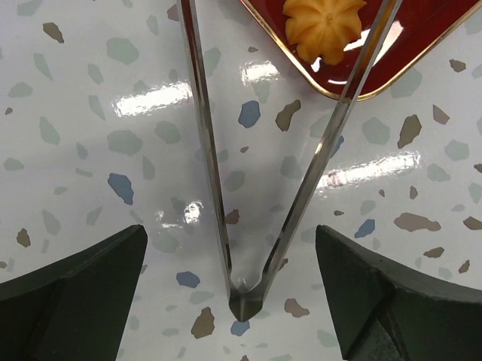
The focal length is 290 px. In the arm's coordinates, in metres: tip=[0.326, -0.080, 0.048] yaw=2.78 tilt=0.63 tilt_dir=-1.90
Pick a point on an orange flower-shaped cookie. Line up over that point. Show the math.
Orange flower-shaped cookie: pixel (321, 26)
Spot straight below the gripper: (232, 210)
Gap right in the image ≈ 0.045 m
Gap up in the image ≈ 0.101 m
Image right, in the arm's axes = (cos(yaw), sin(yaw)) = (cos(2.78), sin(2.78)) = (-0.935, 0.354)
Image up, in the arm's axes = (-sin(yaw), cos(yaw)) = (-0.354, -0.935)
Move = gap right * image right + gap up * image up = 0.045 * (-0.935, 0.354) + 0.101 * (-0.354, -0.935) = (-0.078, -0.079) m
New position = tip + move = (0.326, -0.080) + (-0.078, -0.079) = (0.248, -0.159) m
Length of the move = sqrt((-0.078)^2 + (-0.079)^2) = 0.111 m
Already lined up (within 0.02 m)? 0.111 >= 0.02, so no
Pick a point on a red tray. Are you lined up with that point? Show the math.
Red tray: pixel (424, 22)
Spot straight below the gripper: (232, 210)
Gap right in the image ≈ 0.103 m
Gap up in the image ≈ 0.109 m
Image right, in the arm's axes = (cos(yaw), sin(yaw)) = (cos(2.78), sin(2.78)) = (-0.935, 0.354)
Image up, in the arm's axes = (-sin(yaw), cos(yaw)) = (-0.354, -0.935)
Move = gap right * image right + gap up * image up = 0.103 * (-0.935, 0.354) + 0.109 * (-0.354, -0.935) = (-0.135, -0.065) m
New position = tip + move = (0.326, -0.080) + (-0.135, -0.065) = (0.191, -0.145) m
Length of the move = sqrt((-0.135)^2 + (-0.065)^2) = 0.150 m
Lined up (within 0.02 m)? 0.150 >= 0.02, so no
